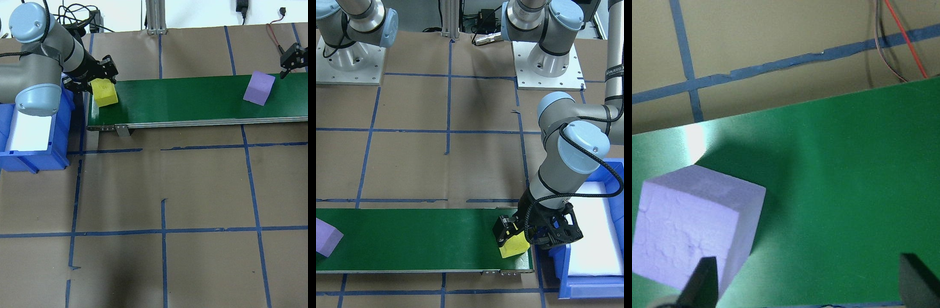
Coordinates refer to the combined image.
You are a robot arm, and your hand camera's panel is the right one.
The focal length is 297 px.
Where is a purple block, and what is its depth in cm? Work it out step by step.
Pixel: (692, 235)
Edge pixels: (678, 290), (708, 170)
Span in the image = sqrt((708 - 678)**2 + (290 - 170)**2) = 124 px
Physical span ~ 8.1 cm
Depth = focal length * physical span / span in the image = 297 * 8.1 / 124 = 19.4 cm
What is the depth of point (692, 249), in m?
0.179
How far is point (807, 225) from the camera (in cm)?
21.5
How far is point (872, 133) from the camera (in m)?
0.198
